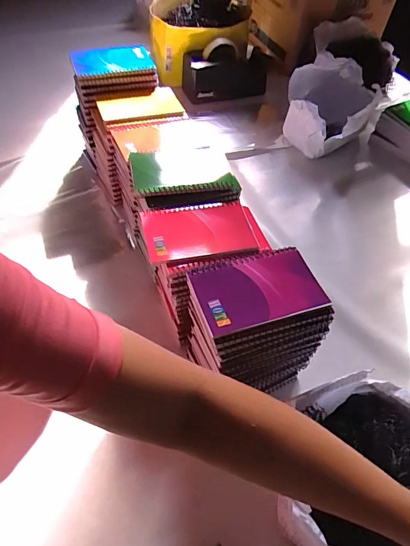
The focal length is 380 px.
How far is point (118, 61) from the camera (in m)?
0.638
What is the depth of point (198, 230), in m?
0.467
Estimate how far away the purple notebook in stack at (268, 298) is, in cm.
39.5
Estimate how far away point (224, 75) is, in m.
0.885
